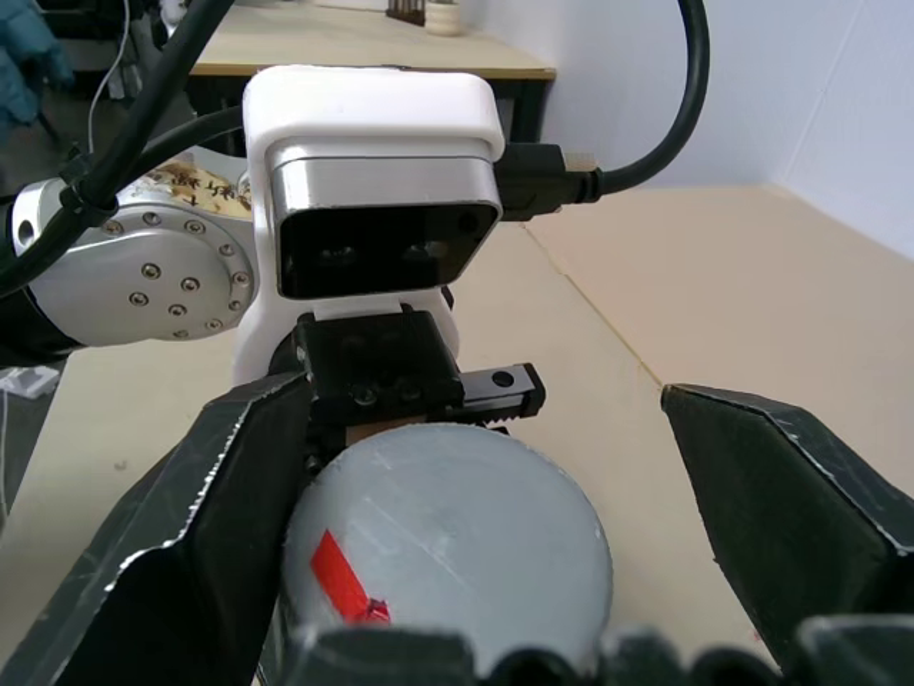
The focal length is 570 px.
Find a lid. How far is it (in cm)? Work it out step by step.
Pixel: (450, 550)
Edge pixels: (296, 510), (611, 578)
Size in the image = sqrt((611 - 296)^2 + (578 - 510)^2) = 322 px
Real size: about 4.6 cm
Distance = focal length * real size / size in the image = 570 * 4.6 / 322 = 8.1 cm
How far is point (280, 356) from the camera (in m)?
0.151
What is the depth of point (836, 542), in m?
0.062
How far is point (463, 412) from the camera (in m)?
0.140
